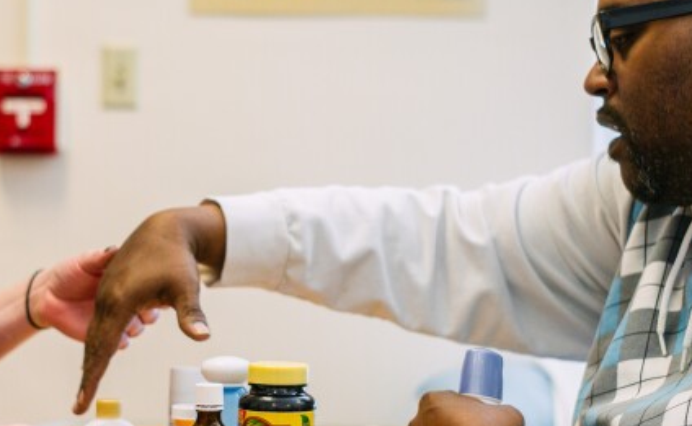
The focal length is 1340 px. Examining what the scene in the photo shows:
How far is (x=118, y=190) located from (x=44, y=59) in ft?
1.05

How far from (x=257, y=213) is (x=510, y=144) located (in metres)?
1.08

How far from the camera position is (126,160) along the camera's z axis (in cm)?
286

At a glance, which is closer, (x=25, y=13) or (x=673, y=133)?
(x=673, y=133)

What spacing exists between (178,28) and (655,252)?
1424mm

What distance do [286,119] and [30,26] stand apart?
58 cm

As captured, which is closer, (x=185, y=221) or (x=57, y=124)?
(x=185, y=221)

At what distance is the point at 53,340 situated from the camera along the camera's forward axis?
2.85 metres

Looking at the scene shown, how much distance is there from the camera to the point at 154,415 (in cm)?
288

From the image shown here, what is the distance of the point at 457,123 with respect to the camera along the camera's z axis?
2.91 meters

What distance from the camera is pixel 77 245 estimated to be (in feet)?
9.35

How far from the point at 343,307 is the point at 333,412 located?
879 mm

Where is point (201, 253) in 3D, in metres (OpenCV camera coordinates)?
(-0.21, 0.06, 1.93)

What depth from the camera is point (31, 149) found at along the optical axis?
2.81m

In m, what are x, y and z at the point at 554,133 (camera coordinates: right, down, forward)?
(0.44, -0.17, 2.92)

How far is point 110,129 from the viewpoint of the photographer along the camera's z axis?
286cm

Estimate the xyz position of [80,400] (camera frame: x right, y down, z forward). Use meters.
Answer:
(-0.34, 0.24, 1.72)

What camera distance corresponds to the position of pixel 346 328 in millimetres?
2887

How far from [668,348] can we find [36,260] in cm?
160

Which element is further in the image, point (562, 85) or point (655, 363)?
point (562, 85)

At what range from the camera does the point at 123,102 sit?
112 inches
